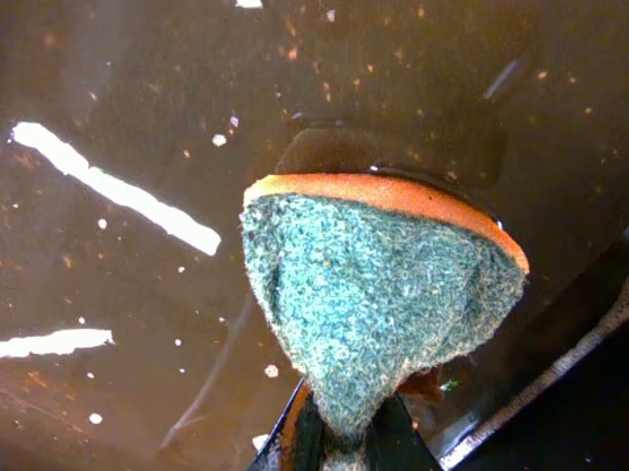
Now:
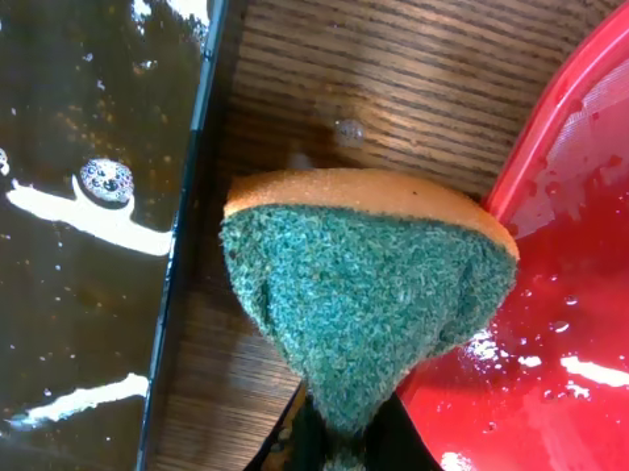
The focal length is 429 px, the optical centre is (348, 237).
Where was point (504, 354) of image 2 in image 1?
out of view
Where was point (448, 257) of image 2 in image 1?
moved
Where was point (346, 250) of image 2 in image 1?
moved
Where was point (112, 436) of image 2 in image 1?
out of view
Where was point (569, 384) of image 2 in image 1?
out of view
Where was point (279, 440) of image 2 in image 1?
on the gripper
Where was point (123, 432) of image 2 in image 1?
out of view
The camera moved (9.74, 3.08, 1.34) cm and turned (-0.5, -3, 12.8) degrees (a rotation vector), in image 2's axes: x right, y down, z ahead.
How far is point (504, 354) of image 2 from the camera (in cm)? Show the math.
Match in image 1: out of view, so can't triangulate
Estimated depth ≈ 12.3 cm
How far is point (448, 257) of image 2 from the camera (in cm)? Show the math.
Match in image 1: it moved, so can't triangulate
Estimated depth ≈ 7.3 cm
